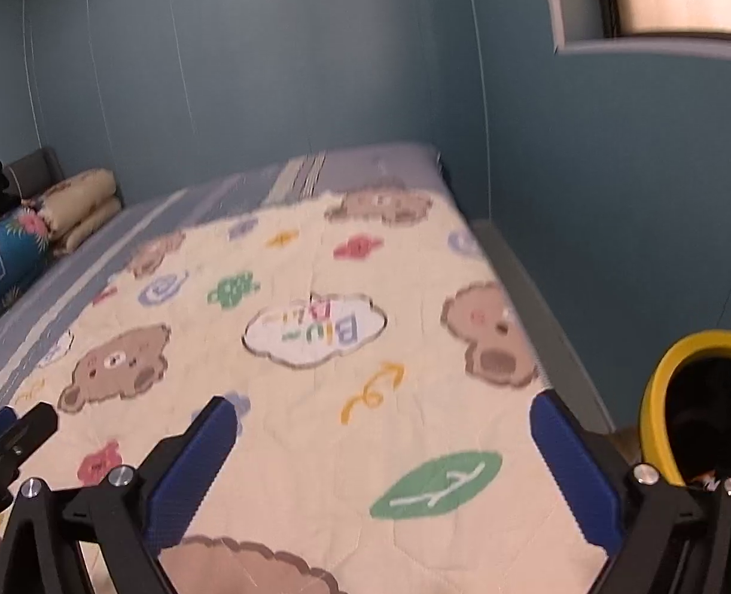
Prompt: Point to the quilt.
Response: (323, 366)

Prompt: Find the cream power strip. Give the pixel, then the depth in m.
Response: cream power strip not visible

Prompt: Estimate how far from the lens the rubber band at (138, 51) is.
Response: rubber band not found

